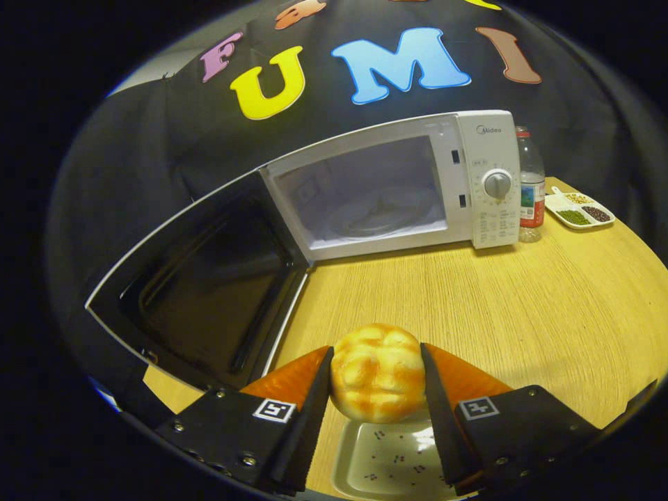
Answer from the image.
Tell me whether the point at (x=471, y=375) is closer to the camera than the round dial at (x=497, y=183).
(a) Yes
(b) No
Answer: (a)
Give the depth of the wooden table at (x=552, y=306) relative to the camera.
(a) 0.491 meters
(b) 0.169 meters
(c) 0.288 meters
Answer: (b)
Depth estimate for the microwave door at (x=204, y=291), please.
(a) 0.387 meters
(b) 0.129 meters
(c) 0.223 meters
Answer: (c)
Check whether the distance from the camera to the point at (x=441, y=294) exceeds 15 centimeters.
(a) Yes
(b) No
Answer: (a)
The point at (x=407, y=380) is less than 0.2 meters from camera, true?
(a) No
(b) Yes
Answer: (b)
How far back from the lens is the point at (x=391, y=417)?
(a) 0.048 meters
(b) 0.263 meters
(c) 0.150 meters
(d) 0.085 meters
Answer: (d)
